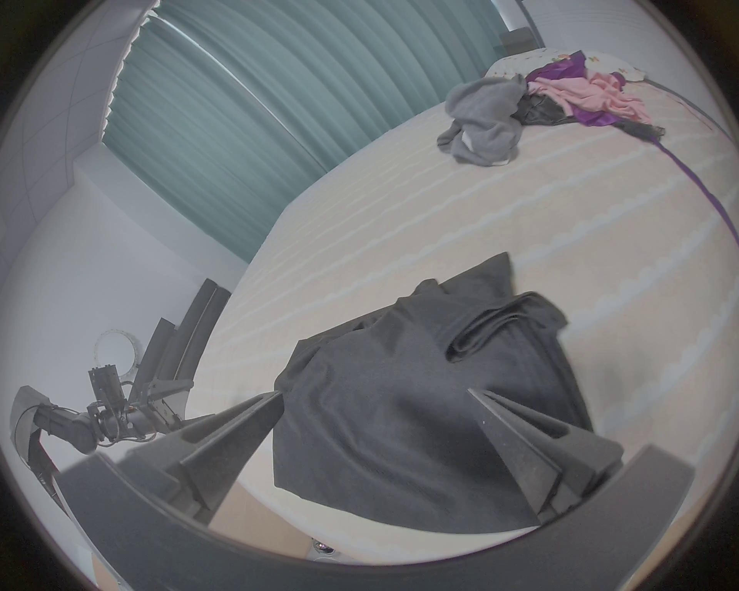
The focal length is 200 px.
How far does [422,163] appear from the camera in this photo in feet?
1.321

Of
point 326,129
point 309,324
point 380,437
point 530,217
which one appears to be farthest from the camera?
point 326,129

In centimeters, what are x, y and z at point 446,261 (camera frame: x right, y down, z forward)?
(8.8, -4.0, 21.9)

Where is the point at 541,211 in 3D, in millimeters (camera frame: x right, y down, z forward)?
(194, -95, 170)

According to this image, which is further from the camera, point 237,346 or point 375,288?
point 237,346

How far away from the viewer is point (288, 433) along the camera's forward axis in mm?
193

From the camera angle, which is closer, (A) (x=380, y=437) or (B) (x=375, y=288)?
(A) (x=380, y=437)

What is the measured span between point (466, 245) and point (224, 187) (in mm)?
2210

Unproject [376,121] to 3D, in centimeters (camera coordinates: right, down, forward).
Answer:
(5.1, -121.0, 110.6)

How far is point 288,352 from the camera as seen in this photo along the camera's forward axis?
0.312m

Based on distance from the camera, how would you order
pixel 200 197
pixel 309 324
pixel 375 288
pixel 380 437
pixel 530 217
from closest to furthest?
pixel 380 437, pixel 530 217, pixel 375 288, pixel 309 324, pixel 200 197

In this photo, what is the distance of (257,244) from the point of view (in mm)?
2124

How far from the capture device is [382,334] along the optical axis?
0.196 metres

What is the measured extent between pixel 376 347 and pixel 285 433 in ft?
0.504

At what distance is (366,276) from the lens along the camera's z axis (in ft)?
0.961

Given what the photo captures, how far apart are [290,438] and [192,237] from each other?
260.8cm

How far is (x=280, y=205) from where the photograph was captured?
1.714 metres

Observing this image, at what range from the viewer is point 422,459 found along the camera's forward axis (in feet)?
0.376

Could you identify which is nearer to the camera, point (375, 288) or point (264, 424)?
point (264, 424)

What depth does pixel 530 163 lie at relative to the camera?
21.0 cm

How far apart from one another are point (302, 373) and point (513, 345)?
0.738 ft

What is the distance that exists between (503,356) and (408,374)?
75mm

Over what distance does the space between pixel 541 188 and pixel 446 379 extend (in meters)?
0.256
